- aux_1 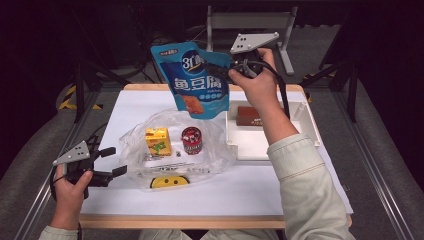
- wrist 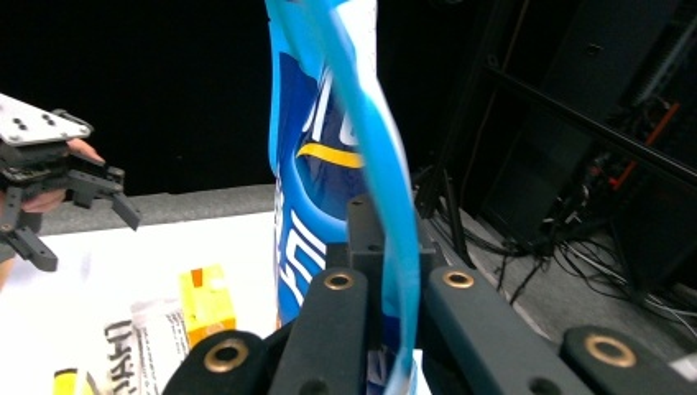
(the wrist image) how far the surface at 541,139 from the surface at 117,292 1.4 m.
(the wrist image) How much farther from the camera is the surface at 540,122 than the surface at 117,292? 1.0 m.
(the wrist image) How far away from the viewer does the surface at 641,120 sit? 1.5 m.
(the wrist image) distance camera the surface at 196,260 0.5 m.
